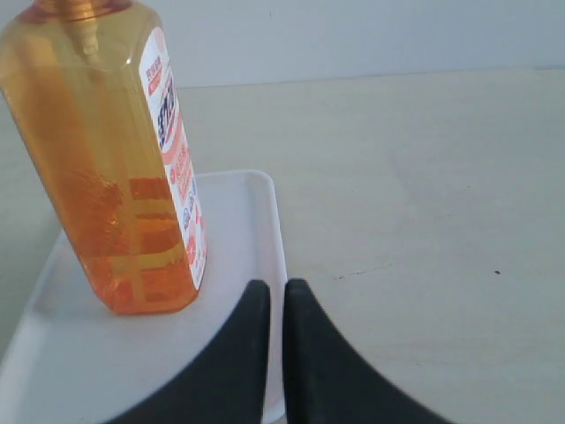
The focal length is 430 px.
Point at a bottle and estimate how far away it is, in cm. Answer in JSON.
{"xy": [86, 83], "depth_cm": 22.4}
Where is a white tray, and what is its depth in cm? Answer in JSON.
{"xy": [79, 364], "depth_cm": 30.3}
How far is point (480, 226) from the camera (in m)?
0.395
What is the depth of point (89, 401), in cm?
28.1
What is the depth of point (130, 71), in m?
0.225
